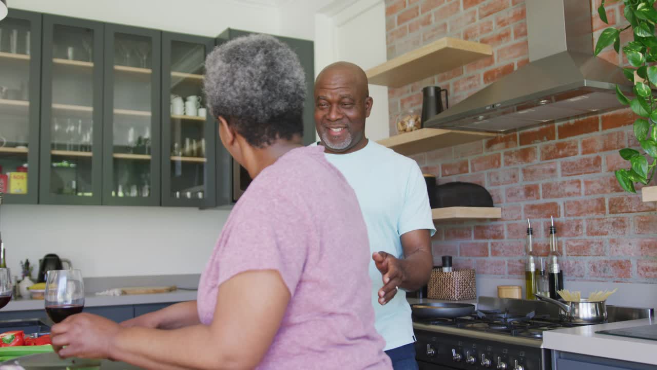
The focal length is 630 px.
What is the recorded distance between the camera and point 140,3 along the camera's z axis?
166 inches

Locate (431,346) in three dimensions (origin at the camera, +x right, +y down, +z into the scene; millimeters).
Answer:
(381, 596, 2338)

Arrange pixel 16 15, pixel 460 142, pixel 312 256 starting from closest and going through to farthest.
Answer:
pixel 312 256 → pixel 460 142 → pixel 16 15

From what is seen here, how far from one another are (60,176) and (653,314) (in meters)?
3.07

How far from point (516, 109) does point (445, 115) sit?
0.96 feet

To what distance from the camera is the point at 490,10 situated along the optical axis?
290cm

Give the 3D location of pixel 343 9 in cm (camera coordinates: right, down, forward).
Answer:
(10, -113, 405)

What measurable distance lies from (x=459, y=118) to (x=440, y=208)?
0.46 metres

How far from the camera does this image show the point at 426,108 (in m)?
2.95

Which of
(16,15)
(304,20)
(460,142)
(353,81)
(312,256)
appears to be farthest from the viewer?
(304,20)

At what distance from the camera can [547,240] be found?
8.45 feet

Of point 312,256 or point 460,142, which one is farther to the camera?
point 460,142

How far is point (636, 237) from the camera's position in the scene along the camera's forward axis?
7.39 feet

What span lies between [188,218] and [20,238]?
3.38ft

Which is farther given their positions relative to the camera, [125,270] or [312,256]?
[125,270]

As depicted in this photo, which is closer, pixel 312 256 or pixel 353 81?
pixel 312 256

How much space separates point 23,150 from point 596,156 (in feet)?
9.80

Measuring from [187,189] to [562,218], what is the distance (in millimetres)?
2341

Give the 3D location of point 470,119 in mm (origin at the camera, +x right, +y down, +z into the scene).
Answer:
(565, -259, 2514)

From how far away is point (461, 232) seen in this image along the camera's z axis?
305cm

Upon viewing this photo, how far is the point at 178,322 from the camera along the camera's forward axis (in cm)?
120

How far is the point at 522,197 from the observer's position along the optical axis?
2703 mm

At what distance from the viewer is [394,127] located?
136 inches
